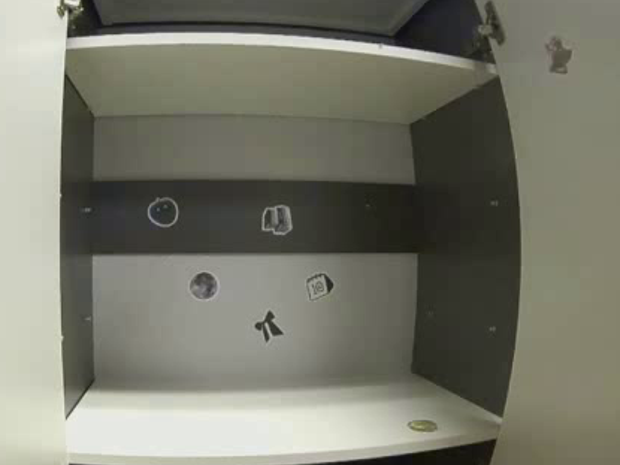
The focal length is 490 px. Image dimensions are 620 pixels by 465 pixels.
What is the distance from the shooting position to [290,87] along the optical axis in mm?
579

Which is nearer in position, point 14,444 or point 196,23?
point 14,444

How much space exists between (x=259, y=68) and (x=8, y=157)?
0.335m

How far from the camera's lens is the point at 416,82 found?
22.36 inches

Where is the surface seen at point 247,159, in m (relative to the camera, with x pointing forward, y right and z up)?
(0.662, -0.084, 0.117)

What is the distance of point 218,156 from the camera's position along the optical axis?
651 mm

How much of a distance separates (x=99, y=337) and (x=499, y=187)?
552mm

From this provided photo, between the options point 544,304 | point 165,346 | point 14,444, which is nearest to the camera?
point 14,444

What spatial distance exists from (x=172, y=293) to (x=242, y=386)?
0.558 ft

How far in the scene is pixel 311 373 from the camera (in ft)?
2.162

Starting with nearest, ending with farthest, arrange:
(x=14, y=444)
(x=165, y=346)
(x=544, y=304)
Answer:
(x=14, y=444) → (x=544, y=304) → (x=165, y=346)

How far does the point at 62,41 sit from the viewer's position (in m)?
0.363

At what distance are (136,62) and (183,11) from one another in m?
0.226

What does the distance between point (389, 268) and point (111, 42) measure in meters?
0.506

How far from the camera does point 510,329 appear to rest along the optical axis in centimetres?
49.4

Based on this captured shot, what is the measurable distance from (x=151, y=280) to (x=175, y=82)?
0.294 meters

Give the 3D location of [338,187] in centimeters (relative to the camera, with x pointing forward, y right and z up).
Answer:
(69.7, 4.4, 7.3)

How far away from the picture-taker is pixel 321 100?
2.056 ft

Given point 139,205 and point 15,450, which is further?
point 139,205

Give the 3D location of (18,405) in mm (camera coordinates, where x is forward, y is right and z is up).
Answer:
(249, -184, -130)

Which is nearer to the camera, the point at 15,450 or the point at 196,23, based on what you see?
the point at 15,450

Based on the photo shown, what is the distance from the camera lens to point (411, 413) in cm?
51.4

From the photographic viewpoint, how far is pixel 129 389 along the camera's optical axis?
53.6 centimetres
